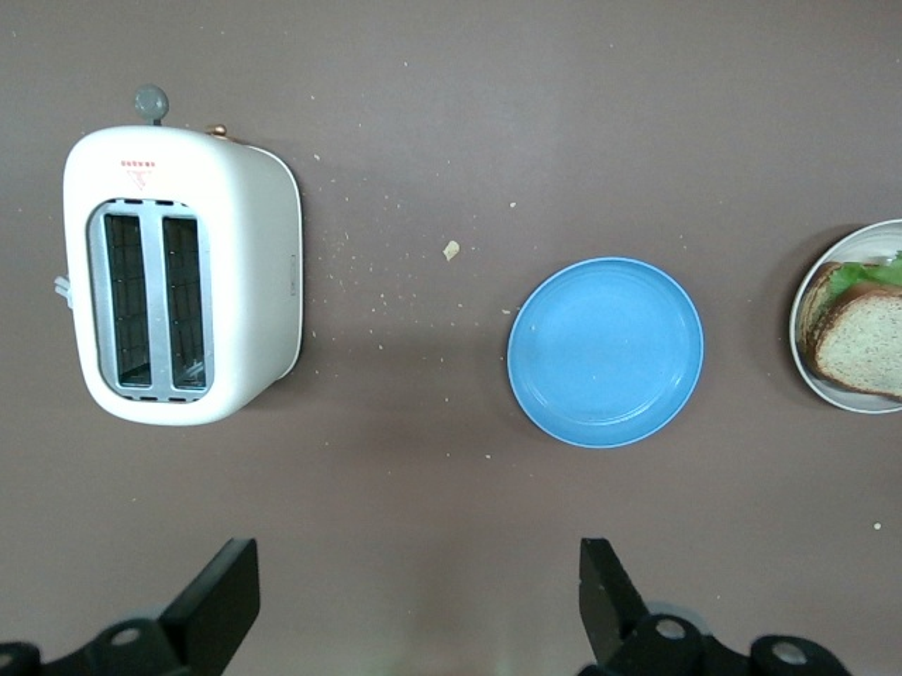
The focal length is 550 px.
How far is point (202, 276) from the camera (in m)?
0.397
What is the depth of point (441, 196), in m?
0.539
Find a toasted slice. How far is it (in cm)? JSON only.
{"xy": [856, 351], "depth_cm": 52.7}
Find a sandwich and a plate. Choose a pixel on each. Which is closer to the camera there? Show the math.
Sandwich: pixel (850, 309), depth ~ 50.6 cm
Plate: pixel (606, 348), depth ~ 56.9 cm
Comparison: 50.6 < 56.9
Answer: sandwich
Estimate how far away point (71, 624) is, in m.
0.646
